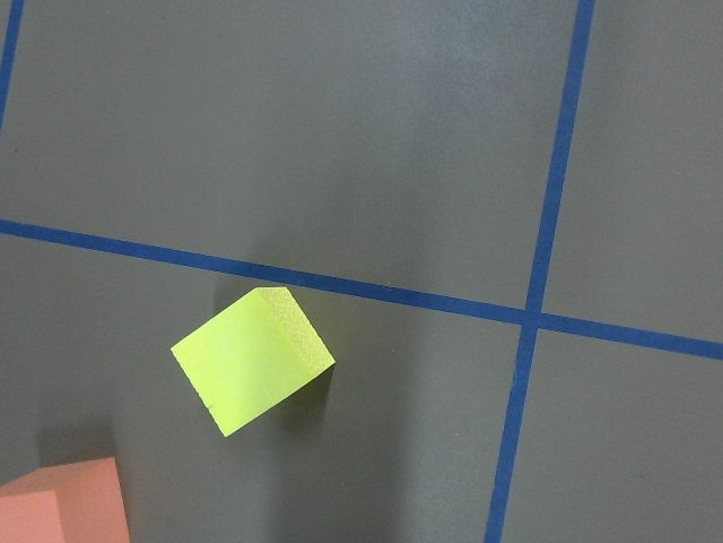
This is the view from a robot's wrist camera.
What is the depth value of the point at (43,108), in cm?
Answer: 37.8 cm
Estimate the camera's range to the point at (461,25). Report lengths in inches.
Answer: 13.3 in
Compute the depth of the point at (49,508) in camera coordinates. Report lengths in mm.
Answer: 306 mm
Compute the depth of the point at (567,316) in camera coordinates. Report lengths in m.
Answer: 0.327 m
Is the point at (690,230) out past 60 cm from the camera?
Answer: nope
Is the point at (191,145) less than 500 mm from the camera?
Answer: yep
